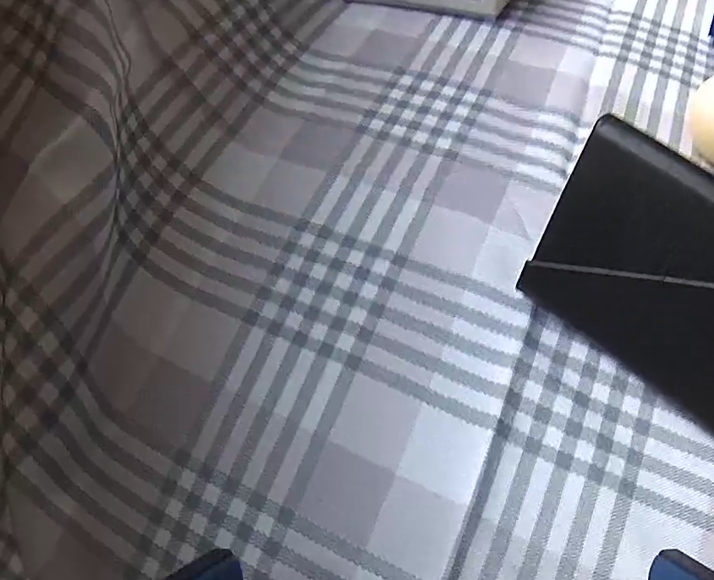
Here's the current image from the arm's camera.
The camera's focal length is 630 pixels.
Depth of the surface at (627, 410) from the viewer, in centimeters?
Around 18.0 cm.

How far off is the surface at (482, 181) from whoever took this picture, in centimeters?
Around 23.7 cm.

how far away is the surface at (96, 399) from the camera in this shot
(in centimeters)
Around 20.0 cm.

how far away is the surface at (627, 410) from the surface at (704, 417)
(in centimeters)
Around 2.5 cm.

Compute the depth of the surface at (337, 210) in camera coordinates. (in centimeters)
Around 24.1 cm.

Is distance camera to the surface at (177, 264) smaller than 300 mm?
Yes.

